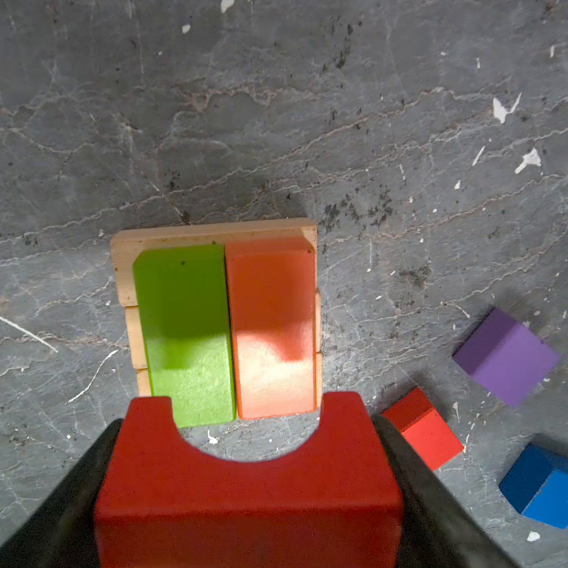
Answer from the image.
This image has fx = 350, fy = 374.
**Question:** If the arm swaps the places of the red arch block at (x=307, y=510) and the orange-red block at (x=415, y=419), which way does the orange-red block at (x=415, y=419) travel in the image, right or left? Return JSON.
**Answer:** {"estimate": "left"}

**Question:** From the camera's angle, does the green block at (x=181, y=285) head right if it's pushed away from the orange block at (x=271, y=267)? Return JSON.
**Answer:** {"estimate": "no"}

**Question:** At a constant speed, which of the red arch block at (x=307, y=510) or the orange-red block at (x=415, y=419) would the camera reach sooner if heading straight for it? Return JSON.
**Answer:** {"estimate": "the red arch block"}

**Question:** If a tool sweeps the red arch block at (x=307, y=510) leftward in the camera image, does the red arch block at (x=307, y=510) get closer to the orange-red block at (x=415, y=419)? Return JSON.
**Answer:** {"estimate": "no"}

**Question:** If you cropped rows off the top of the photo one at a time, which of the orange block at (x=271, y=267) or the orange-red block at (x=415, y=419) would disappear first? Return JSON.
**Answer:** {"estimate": "the orange block"}

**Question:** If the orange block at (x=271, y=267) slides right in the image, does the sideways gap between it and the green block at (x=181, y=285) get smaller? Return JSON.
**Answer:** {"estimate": "no"}

